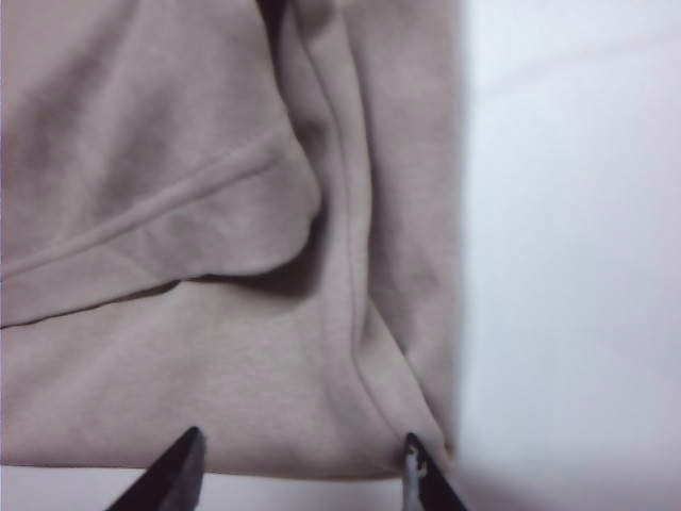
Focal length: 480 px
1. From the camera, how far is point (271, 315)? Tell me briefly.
Maybe 5.1 inches.
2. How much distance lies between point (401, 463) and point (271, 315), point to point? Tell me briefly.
Around 2.0 inches, point to point.
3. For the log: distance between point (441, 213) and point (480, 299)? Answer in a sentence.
They're about 0.9 inches apart.
